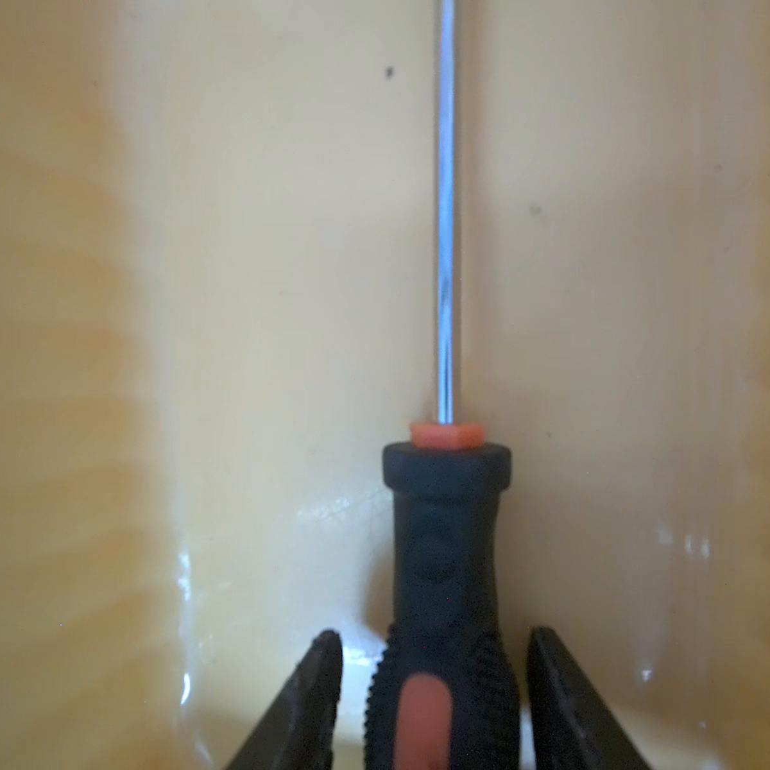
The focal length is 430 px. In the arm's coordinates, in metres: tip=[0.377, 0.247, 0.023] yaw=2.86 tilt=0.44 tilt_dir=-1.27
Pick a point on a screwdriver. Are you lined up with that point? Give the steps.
Screwdriver: pixel (444, 675)
Spot straight below the gripper: (432, 649)
Offset right in the image ≈ 0.006 m
Offset up in the image ≈ 0.007 m (measured parallel to the ground, though from here the point appears below the landing spot)
Image right, in the arm's axes = (cos(yaw), sin(yaw)) = (cos(2.86), sin(2.86)) = (-0.961, 0.278)
Image up, in the arm's axes = (-sin(yaw), cos(yaw)) = (-0.278, -0.961)
Move = offset right × image right + offset up × image up = 0.006 × (-0.961, 0.278) + 0.007 × (-0.278, -0.961) = (-0.008, -0.005) m
Goal = tip + move = (0.377, 0.247) + (-0.008, -0.005) = (0.369, 0.242) m
Length of the move = √((-0.008)² + (-0.005)²) = 0.009 m
Lined up (within 0.02 m)? 0.009 < 0.02, so yes
